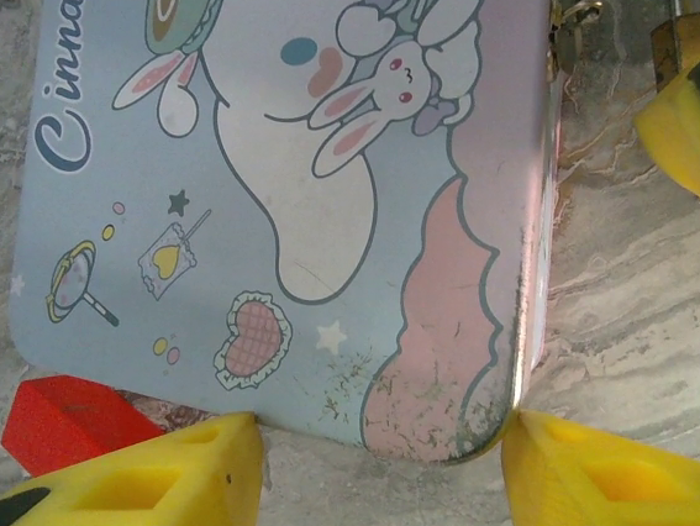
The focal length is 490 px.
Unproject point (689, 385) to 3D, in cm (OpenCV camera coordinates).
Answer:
(8.9, 3.2, 12.4)

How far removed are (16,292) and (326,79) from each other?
9.9cm

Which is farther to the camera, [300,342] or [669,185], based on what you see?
[669,185]

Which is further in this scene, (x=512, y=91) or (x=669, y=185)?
(x=669, y=185)

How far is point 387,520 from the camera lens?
155mm

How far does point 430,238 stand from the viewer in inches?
3.30

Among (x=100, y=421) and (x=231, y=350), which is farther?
(x=100, y=421)

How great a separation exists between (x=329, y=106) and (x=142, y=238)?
0.172 feet

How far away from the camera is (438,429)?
81 millimetres

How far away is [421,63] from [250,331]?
0.198 ft

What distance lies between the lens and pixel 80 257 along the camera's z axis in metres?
0.118

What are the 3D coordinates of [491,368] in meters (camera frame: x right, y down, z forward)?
(0.023, 0.017, 0.079)

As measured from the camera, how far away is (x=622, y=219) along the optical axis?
0.133 meters

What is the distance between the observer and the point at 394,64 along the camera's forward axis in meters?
0.088

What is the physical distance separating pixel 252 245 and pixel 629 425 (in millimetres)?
111

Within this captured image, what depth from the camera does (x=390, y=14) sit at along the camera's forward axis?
0.290 feet

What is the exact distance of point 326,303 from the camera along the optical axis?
91mm

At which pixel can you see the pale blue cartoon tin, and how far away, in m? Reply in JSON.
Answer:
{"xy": [282, 209], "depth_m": 0.096}

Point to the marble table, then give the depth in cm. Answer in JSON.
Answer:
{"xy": [664, 308], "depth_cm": 12.7}
